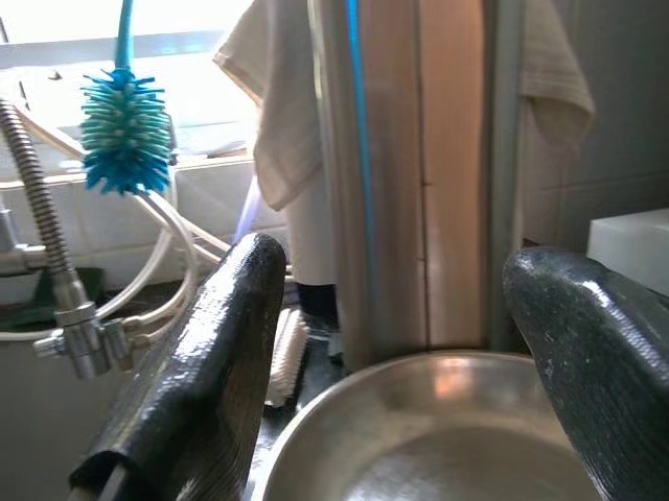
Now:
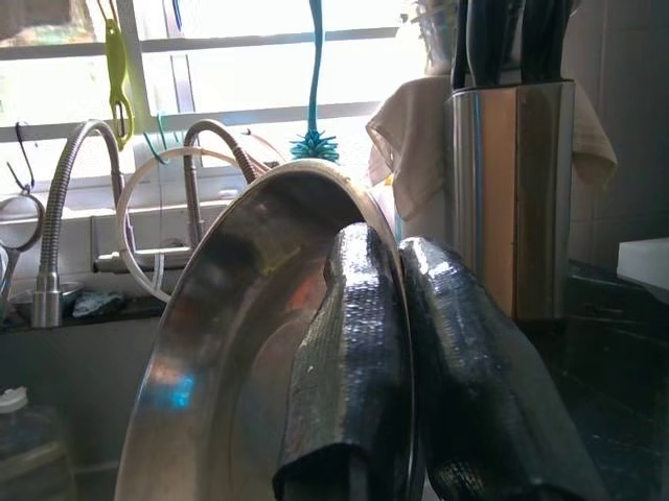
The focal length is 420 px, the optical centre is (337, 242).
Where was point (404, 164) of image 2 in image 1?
[266, 120]
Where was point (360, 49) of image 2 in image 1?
out of view
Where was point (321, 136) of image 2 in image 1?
[133, 78]
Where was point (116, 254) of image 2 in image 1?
out of view
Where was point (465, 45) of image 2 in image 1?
out of view
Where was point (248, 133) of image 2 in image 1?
[56, 77]
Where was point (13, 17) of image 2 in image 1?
out of view
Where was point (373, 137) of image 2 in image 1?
[233, 78]
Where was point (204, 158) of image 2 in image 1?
out of view
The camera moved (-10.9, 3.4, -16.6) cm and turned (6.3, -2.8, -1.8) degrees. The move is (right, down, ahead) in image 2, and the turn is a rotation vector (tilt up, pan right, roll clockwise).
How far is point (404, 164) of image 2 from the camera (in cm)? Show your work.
Same point in image 1: (266, 120)
Lens distortion: small
Corrected for the turn = (266, 120) rotated by (-6.3, 2.8, 1.8) degrees = (292, 168)
Disparity in x = 292 − 404 = -112 px
Pixels from centre = 292 − 337 = -45 px
Depth = (focal length × move right − pixels from centre × move ahead) ÷ disparity = (420 × (-10.9) − (-45) × (-16.6)) ÷ (-112) = (-4578 − 747) ÷ (-112) = -5325 ÷ (-112) = 47.5 cm
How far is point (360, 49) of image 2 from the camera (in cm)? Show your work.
Same point in image 1: out of view, so can't triangulate
Depth by eye ≈ 60.4 cm
